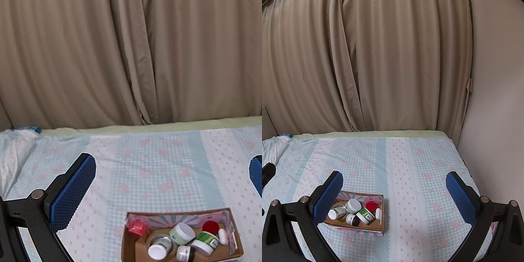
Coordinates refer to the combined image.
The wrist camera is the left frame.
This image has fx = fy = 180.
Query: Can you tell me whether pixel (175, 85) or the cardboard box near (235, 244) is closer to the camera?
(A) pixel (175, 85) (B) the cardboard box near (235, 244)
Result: (B)
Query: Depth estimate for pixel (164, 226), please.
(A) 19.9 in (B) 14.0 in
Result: (A)
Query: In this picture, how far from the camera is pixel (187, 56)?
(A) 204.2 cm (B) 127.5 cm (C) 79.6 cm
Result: (C)
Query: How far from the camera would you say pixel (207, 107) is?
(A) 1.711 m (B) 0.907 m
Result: (B)
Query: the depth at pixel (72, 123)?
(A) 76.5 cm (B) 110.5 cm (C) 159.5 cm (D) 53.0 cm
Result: (B)
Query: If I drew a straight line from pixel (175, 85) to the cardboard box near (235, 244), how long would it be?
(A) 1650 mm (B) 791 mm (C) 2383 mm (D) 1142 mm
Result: (B)
